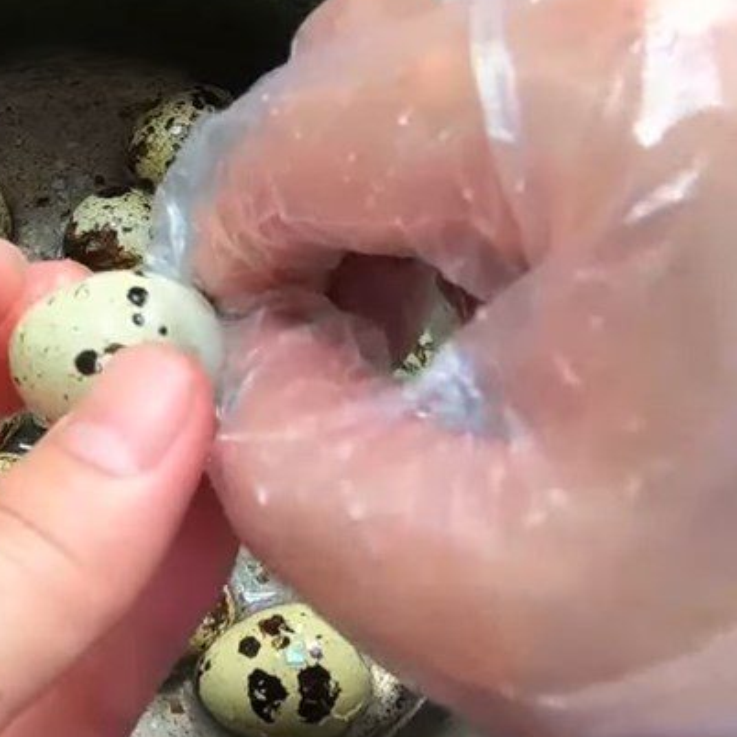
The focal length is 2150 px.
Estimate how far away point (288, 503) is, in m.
0.29
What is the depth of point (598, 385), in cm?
27.1
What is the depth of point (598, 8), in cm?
27.7
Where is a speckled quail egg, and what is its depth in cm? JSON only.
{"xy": [105, 332], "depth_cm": 31.8}
